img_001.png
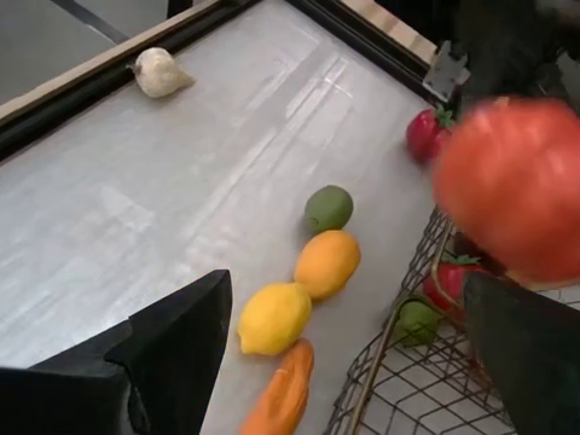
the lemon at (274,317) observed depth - 31.4 cm
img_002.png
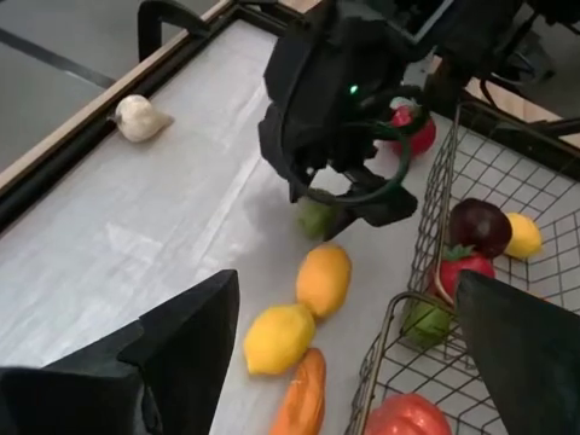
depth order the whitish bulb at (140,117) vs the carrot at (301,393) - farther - the whitish bulb
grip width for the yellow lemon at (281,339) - 5.8 cm
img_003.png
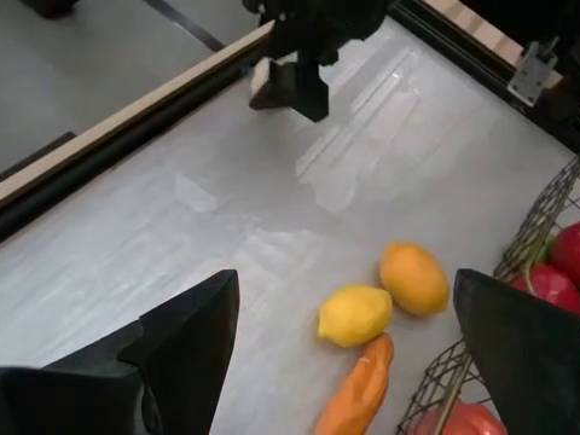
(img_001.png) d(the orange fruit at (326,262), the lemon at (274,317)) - 7.2 cm
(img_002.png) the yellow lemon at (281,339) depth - 32.9 cm
